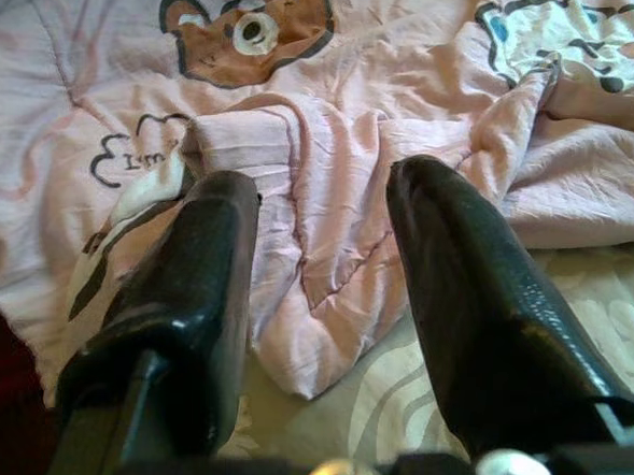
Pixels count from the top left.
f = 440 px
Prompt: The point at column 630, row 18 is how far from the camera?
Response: 47.1 centimetres

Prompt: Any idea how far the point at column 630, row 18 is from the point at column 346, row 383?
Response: 50.7 centimetres

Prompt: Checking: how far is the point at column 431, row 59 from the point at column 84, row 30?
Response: 34.5 centimetres

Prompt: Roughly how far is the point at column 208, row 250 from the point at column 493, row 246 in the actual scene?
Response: 4.2 centimetres

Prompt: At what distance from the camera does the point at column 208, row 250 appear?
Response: 6.4 centimetres

